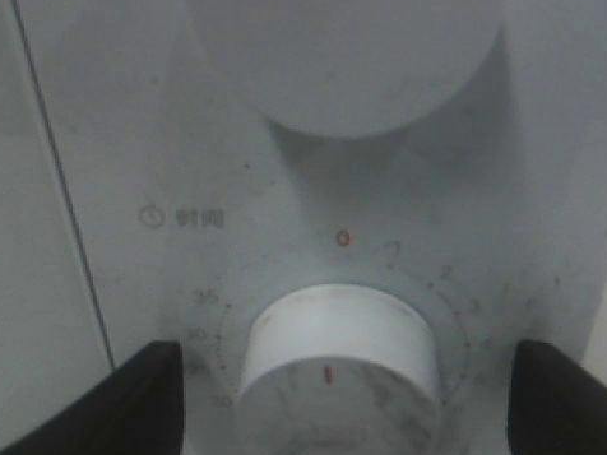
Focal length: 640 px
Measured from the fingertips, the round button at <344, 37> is 71 millimetres away.
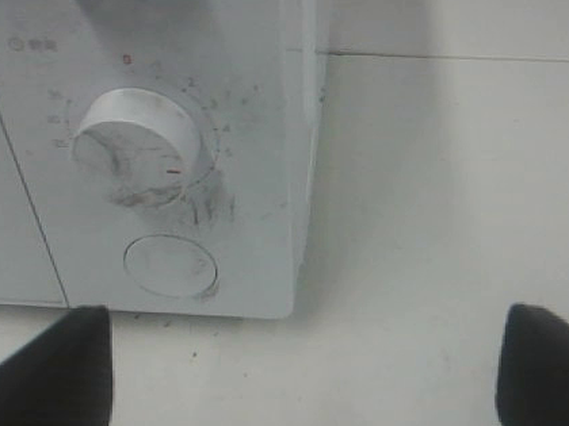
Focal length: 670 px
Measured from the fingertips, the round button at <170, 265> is 148 millimetres away.
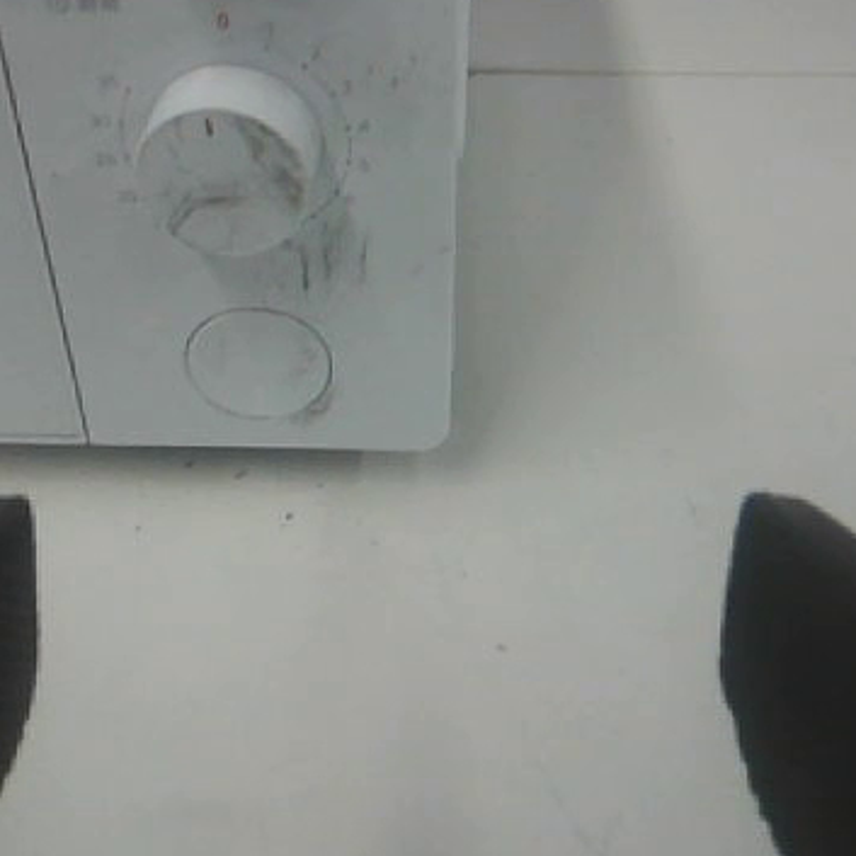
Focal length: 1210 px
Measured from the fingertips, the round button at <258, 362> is 176 millimetres away.
